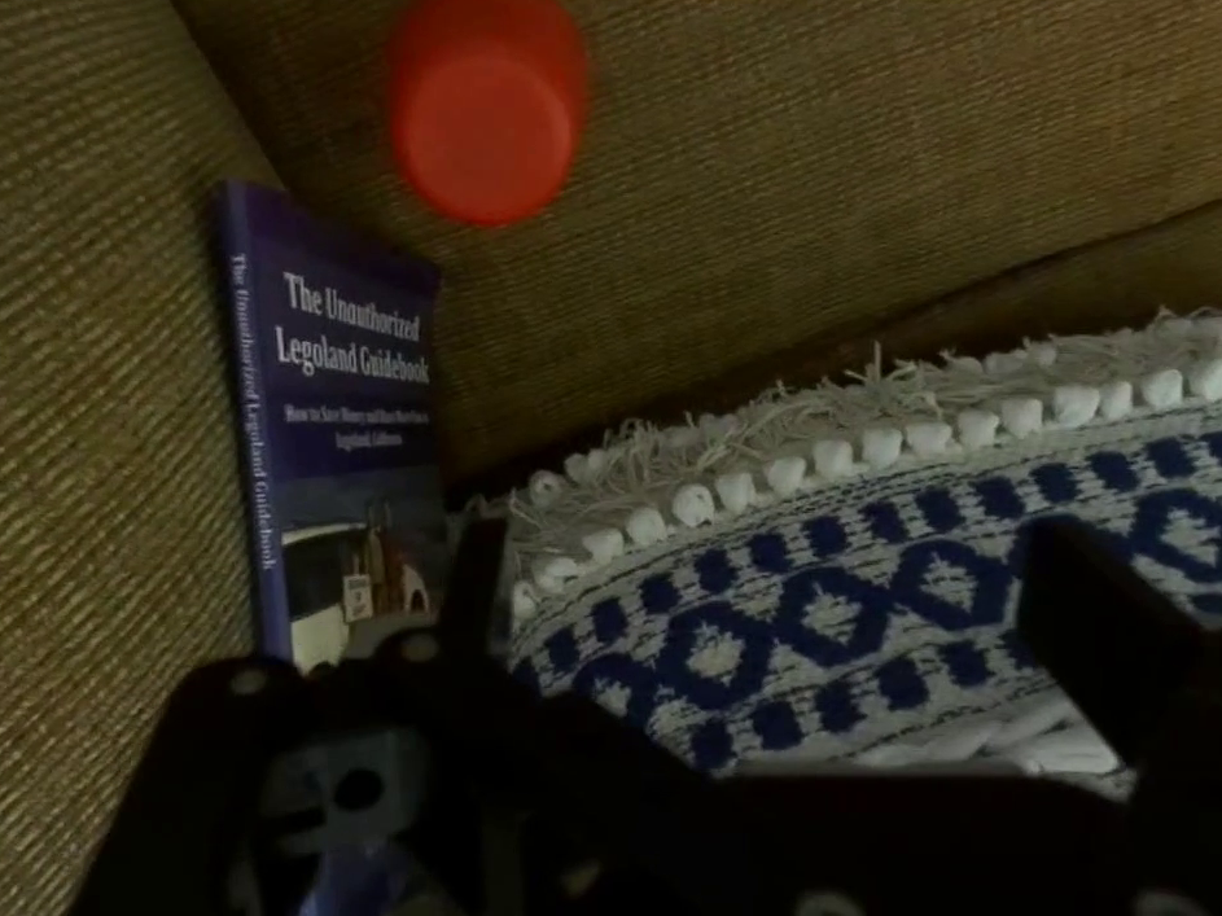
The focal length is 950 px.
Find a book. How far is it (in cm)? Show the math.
Pixel: (332, 296)
Edges: (327, 225), (364, 636)
Size in the image = sqrt((364 - 327)^2 + (636 - 225)^2) = 413 px
True size ≈ 13.6 cm
Depth = focal length * true size / size in the image = 950 * 13.6 / 413 = 31.3 cm
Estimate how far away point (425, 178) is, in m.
0.294
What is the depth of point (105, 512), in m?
0.220
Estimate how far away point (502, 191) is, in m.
0.297
